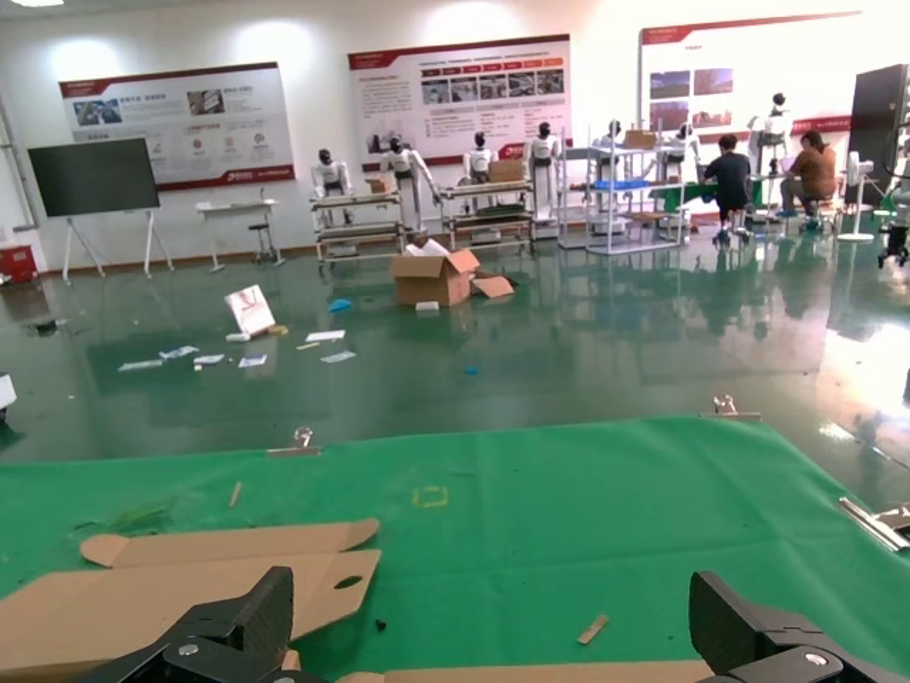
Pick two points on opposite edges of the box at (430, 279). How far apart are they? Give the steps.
Physical size ≈ 60.0 cm
Opposite edges: (395, 283), (470, 276)
Apparent size = √((470 − 395)² + (283 − 276)²) = 75 px
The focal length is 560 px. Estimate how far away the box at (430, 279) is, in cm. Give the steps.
Depth = focal length × physical size ÷ apparent size = 560 × 60.0 ÷ 75 = 448.0 cm
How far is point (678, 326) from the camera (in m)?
3.747
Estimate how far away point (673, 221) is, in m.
6.454
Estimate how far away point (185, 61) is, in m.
6.246
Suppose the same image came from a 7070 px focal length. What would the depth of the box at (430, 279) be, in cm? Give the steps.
Depth = focal length × physical size ÷ apparent size = 7070 × 60.0 ÷ 75 = 5656.0 cm
